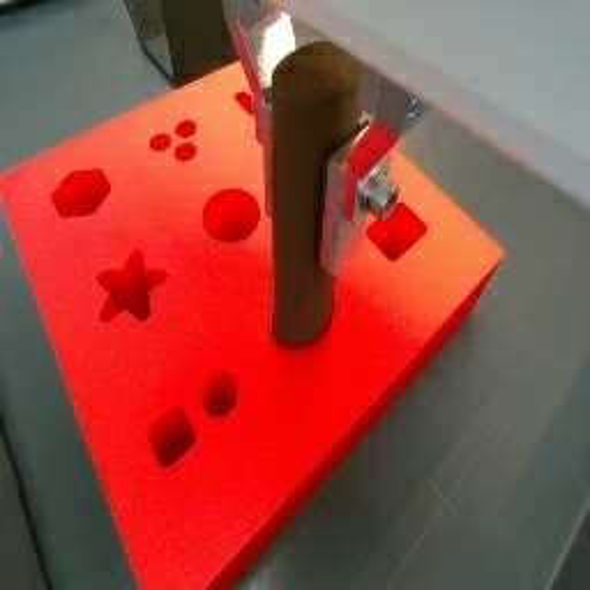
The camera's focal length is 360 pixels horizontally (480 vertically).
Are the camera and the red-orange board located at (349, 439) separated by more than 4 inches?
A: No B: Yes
B
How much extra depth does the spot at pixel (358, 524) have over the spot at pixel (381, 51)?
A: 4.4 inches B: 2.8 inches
A
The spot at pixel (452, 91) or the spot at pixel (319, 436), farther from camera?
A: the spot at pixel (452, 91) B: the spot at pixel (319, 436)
B
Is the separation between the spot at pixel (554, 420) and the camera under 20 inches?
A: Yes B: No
A
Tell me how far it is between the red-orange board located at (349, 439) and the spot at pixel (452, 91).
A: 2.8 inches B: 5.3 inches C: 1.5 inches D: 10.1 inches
B
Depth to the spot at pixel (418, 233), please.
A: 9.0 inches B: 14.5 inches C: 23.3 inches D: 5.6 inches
A
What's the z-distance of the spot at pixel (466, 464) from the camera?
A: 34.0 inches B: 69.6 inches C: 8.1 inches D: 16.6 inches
C
